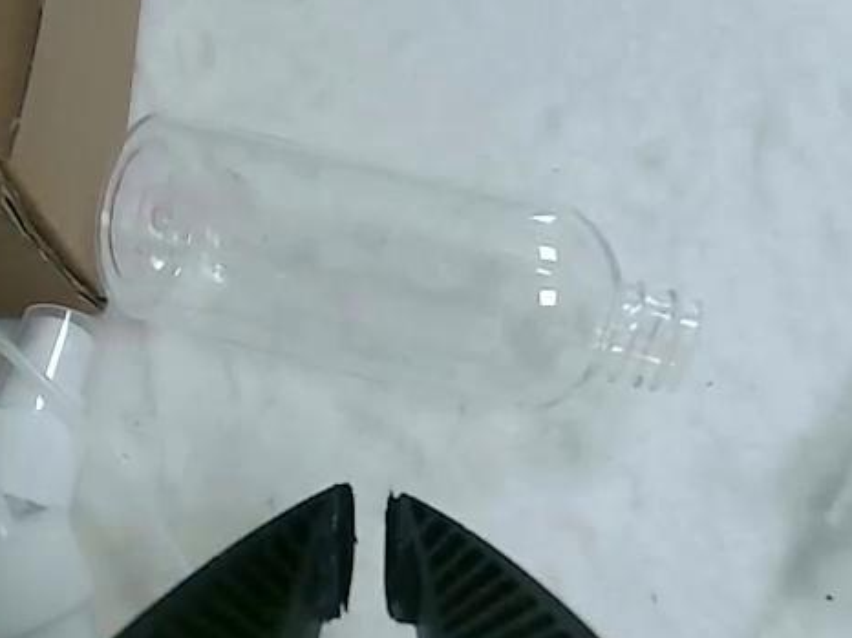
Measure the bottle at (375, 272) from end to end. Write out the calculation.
Physical size ≈ 13.4 cm
Endpoints: (103, 207), (688, 347)
Size in the image = √((688 - 103)² + (347 - 207)²) = 602 px
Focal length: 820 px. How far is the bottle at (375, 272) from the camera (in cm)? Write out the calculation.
Distance = focal length · physical size / size in the image = 820 · 13.4 / 602 = 18.3 cm
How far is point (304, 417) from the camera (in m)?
0.177
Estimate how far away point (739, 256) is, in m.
0.188
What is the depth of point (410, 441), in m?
0.174
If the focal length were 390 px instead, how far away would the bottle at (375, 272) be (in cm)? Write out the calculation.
Distance = focal length · physical size / size in the image = 390 · 13.4 / 602 = 8.7 cm
